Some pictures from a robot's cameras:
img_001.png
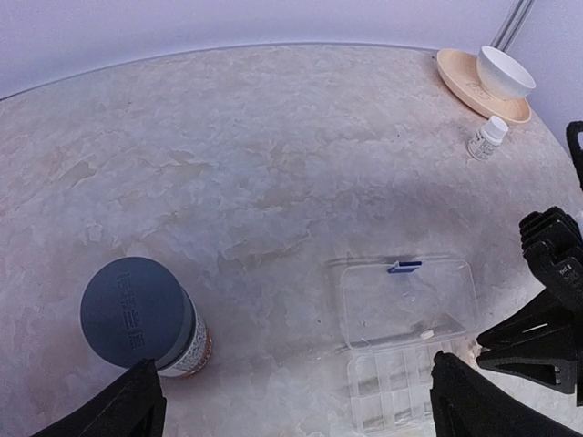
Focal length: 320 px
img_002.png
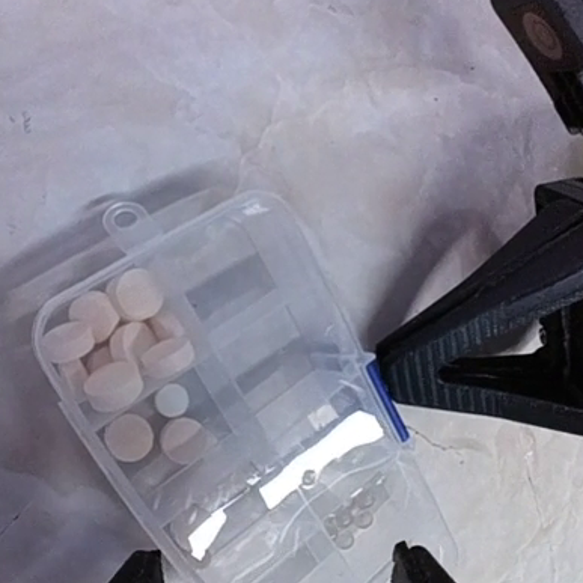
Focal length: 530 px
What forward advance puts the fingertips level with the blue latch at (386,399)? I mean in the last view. 2.5 inches
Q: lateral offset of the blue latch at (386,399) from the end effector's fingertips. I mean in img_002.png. 1.3 inches right
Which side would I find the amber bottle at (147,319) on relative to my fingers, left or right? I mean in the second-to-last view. left
